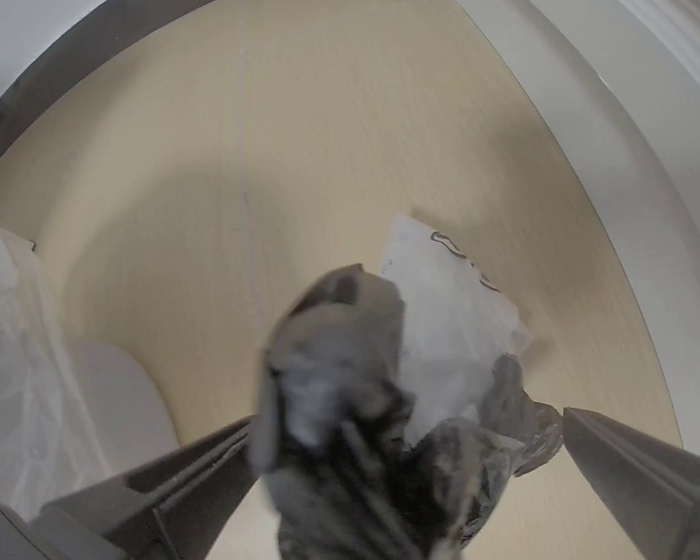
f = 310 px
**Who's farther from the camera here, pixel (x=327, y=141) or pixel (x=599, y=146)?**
Pixel (x=327, y=141).

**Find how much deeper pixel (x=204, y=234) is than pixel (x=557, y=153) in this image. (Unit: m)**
Around 0.052 meters.

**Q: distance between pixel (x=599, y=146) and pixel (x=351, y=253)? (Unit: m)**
Around 0.190 meters.

